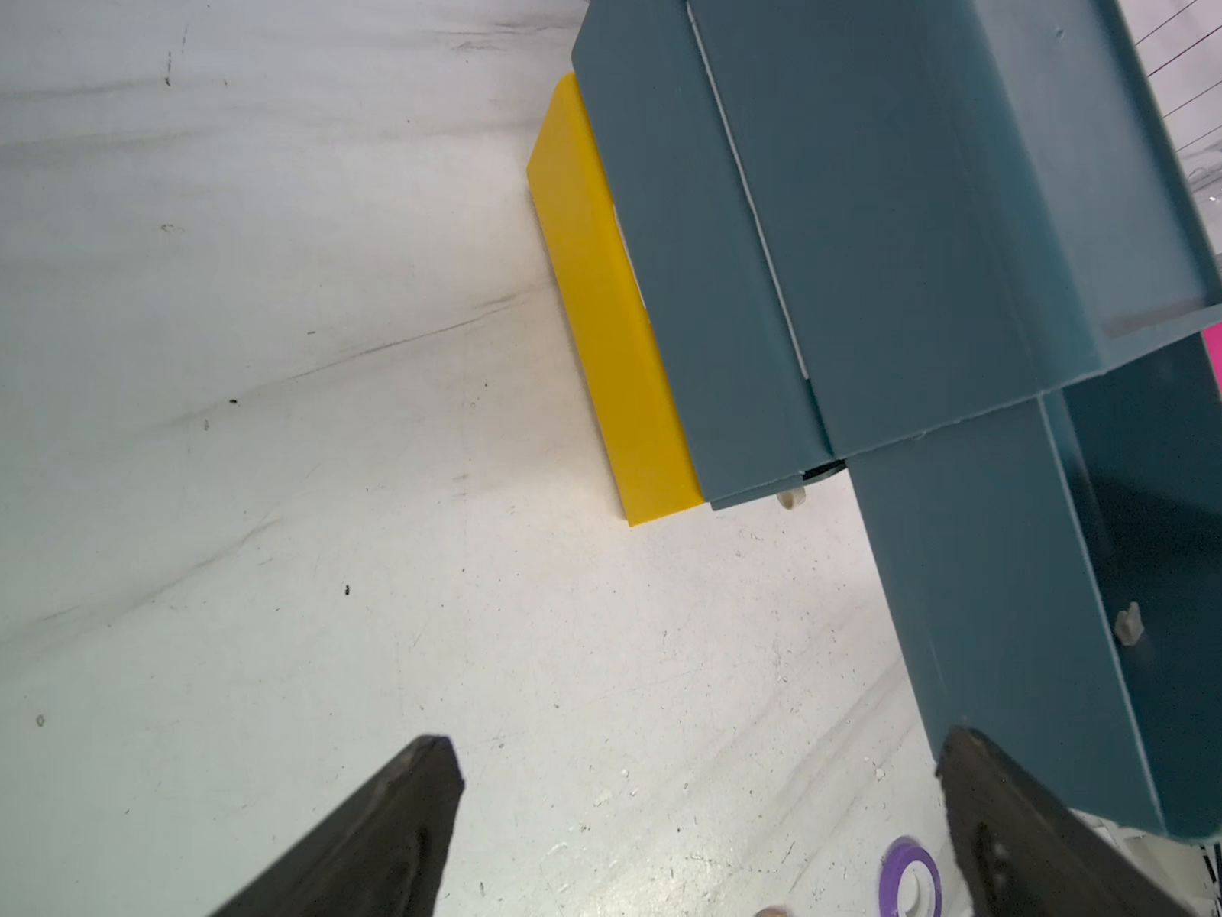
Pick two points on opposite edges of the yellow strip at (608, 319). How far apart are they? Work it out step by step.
Actual size ≈ 19.6 cm
Endpoints: (547, 116), (667, 514)
Size in pixels = sqrt((667 - 547)^2 + (514 - 116)^2) = 416 px
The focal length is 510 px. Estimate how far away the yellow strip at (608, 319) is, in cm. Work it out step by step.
Depth = focal length * actual size / size in pixels = 510 * 19.6 / 416 = 24.0 cm
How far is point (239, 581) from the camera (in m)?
0.195
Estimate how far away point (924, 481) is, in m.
0.147
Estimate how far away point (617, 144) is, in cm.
22.1
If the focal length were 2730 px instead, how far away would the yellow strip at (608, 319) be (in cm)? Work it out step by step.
Depth = focal length * actual size / size in pixels = 2730 * 19.6 / 416 = 128.6 cm
